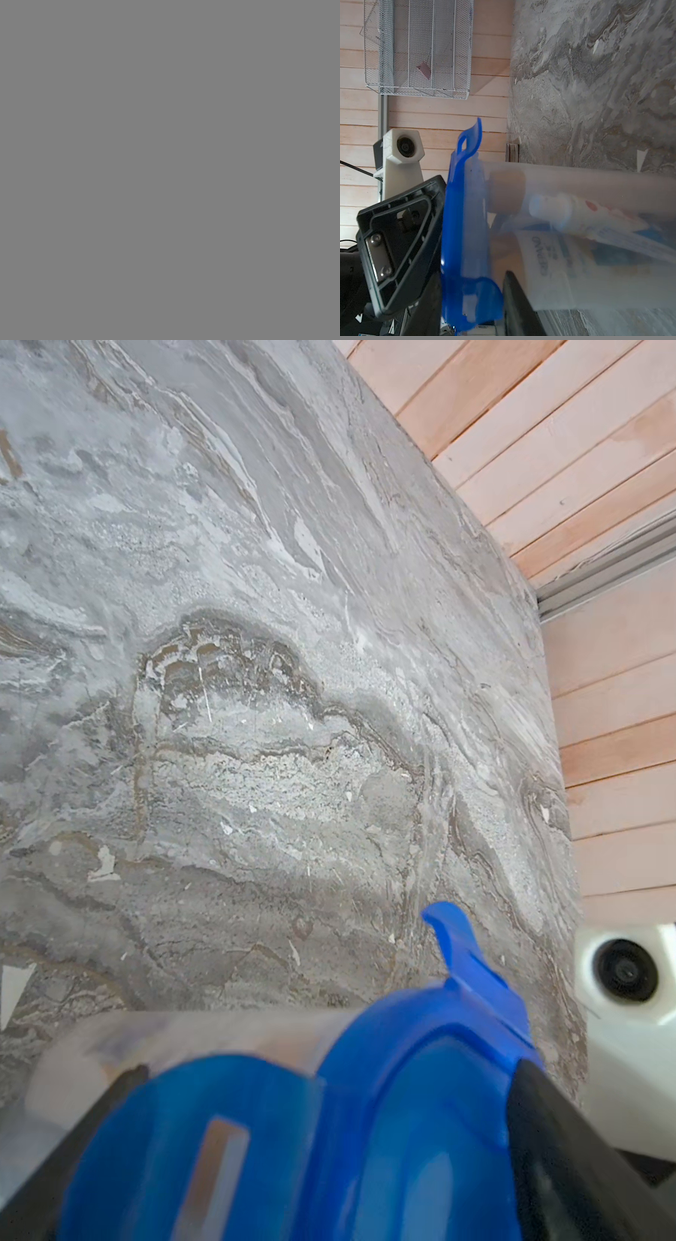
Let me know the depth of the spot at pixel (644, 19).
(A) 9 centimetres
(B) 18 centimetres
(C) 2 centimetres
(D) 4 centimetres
B
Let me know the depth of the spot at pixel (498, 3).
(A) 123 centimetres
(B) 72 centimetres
B
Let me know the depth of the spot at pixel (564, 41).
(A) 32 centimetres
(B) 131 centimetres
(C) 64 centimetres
A
